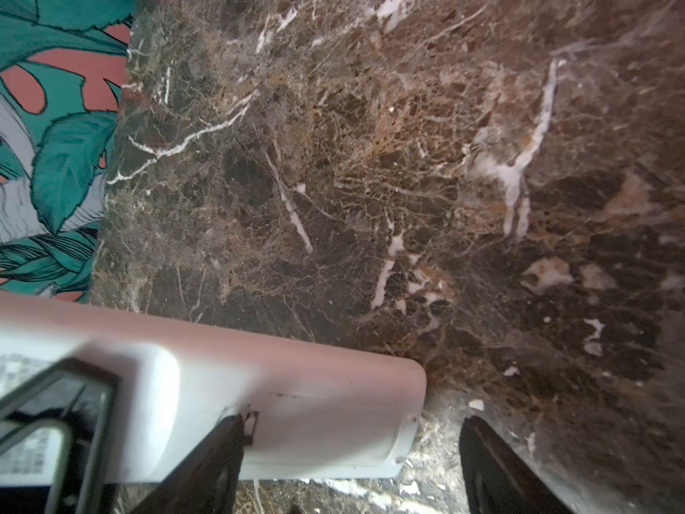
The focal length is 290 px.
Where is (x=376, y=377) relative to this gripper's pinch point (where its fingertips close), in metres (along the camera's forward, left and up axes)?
(0.024, -0.013, 0.007)

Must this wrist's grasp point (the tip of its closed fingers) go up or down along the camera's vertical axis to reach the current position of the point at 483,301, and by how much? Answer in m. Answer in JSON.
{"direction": "up", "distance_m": 0.035}

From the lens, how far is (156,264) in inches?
11.61

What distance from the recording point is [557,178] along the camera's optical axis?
11.5 cm

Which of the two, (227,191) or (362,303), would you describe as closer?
(362,303)

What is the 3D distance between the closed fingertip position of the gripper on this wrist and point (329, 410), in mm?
16

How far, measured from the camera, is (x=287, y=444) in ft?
0.337

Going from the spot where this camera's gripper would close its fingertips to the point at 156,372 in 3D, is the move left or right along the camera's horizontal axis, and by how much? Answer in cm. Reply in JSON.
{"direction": "left", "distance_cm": 5.6}

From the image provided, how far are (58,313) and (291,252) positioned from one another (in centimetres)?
12.2

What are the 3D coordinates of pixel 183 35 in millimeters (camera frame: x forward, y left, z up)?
(308, 163, 214)

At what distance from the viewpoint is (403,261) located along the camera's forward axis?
0.486 ft

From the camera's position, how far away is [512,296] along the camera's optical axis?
0.391 ft

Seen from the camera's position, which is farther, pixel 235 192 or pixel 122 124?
pixel 122 124

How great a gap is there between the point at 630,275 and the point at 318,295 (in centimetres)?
14.1

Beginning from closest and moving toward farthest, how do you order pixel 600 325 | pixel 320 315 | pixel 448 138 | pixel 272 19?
pixel 600 325 → pixel 448 138 → pixel 320 315 → pixel 272 19

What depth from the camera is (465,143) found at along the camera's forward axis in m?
0.137

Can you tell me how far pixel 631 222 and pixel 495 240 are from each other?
1.74 inches

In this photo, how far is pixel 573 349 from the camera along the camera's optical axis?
106mm

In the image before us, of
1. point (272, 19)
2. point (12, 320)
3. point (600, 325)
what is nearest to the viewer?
point (12, 320)

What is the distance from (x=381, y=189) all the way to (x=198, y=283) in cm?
17.9

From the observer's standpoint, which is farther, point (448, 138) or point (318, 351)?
point (448, 138)

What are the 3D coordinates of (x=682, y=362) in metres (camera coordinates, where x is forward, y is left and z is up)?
(0.090, -0.112, -0.032)

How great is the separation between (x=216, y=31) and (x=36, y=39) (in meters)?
0.280

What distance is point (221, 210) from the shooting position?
0.792 ft

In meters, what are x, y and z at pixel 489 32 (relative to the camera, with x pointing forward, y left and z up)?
(0.137, -0.069, 0.099)

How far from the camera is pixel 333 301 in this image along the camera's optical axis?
0.557ft
